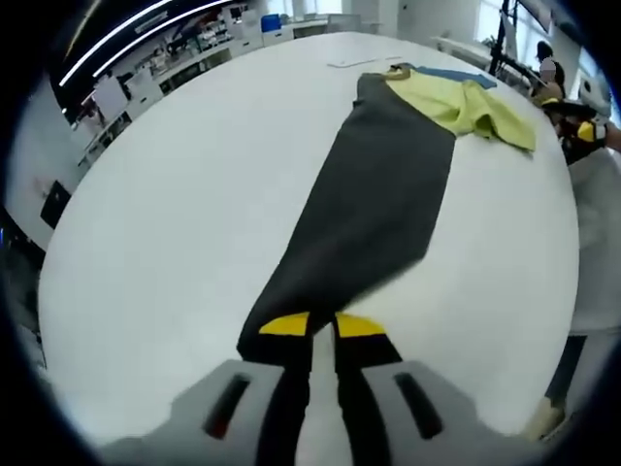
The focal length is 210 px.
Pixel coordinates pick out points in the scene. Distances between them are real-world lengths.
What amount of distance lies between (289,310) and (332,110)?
251 millimetres

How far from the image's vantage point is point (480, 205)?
157mm

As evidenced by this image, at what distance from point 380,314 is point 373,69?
18.57 inches

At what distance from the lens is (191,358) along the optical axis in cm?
11.3

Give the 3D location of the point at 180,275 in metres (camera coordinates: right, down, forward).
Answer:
(-0.125, 0.042, 0.149)

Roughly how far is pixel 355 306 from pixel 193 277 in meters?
0.134

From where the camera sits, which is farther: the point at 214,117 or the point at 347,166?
the point at 214,117

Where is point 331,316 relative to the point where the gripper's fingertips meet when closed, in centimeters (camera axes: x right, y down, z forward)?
(1.0, 0.7, 0.2)

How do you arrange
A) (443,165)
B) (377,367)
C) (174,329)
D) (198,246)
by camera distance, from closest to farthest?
1. (377,367)
2. (174,329)
3. (198,246)
4. (443,165)

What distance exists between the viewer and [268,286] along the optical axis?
13.9 centimetres

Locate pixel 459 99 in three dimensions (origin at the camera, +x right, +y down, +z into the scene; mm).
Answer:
(227, -210, 225)

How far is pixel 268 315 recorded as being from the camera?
0.412 feet

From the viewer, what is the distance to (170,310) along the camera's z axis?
5.26 inches

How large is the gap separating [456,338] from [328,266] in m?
0.112

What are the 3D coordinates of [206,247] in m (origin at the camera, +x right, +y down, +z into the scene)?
(-0.101, 0.017, 0.161)

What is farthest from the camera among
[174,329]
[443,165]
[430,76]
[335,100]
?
[430,76]

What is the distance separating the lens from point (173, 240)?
169mm

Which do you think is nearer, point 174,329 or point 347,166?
point 174,329

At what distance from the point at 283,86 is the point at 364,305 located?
379 mm

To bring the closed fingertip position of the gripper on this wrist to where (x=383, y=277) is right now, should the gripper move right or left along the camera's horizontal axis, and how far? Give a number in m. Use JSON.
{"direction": "right", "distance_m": 0.047}

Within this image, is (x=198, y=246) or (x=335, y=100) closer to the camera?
(x=198, y=246)

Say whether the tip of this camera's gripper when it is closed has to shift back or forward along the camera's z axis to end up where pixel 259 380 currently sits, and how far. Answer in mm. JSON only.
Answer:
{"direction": "back", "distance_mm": 72}

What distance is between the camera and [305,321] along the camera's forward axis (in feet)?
0.332

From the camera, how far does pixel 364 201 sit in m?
0.167

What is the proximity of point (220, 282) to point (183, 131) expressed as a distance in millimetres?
312

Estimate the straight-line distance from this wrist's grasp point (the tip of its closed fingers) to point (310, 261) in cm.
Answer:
3.5

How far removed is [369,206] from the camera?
16.4 centimetres
